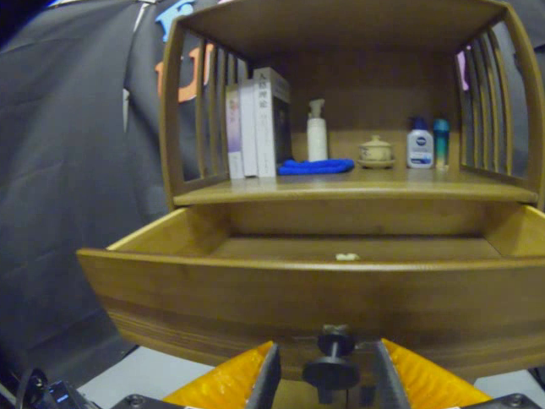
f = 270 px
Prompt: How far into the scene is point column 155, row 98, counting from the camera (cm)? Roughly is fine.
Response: 102 cm

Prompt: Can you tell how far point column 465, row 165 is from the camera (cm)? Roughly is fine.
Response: 52 cm

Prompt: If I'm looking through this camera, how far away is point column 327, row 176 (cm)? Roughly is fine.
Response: 48 cm

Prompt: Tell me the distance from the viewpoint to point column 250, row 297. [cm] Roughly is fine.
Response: 16 cm

